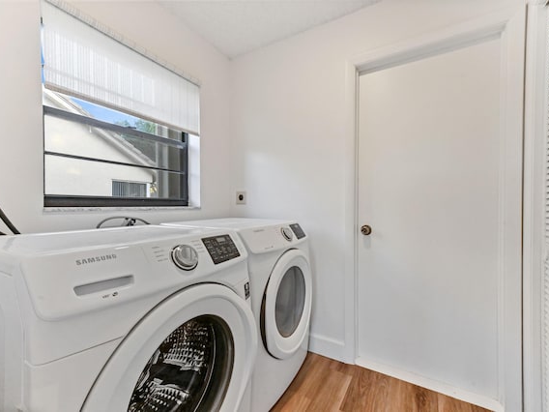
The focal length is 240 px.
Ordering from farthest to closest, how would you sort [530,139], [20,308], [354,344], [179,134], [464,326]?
[179,134] > [354,344] > [464,326] > [530,139] > [20,308]

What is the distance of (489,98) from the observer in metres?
1.19

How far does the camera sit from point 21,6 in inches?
40.2

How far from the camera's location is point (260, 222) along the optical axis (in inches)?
52.9

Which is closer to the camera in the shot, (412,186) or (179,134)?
(412,186)

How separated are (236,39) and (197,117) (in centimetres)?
64

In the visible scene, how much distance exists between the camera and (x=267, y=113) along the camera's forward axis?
6.07 ft

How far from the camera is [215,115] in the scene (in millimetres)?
1912

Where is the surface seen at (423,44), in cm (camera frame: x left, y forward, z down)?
(-82, 130, -88)

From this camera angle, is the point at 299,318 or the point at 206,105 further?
the point at 206,105

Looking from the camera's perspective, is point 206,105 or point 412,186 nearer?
point 412,186

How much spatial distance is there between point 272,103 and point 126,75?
0.92 m

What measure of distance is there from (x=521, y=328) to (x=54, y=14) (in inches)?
100.0

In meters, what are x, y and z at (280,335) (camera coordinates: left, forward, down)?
(-0.03, 1.22, 0.64)

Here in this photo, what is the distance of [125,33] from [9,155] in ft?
2.76

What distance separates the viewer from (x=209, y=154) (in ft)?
6.12

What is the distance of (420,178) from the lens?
1.36 m

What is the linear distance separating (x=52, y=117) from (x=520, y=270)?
2330 millimetres

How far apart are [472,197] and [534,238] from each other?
0.30 m

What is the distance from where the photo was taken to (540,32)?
3.39 ft

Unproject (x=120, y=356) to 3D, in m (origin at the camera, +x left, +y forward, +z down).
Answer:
(0.33, 0.54, 0.33)

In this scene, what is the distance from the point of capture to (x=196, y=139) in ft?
5.90

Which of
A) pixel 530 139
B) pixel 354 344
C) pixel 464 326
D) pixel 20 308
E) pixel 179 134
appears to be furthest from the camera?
pixel 179 134
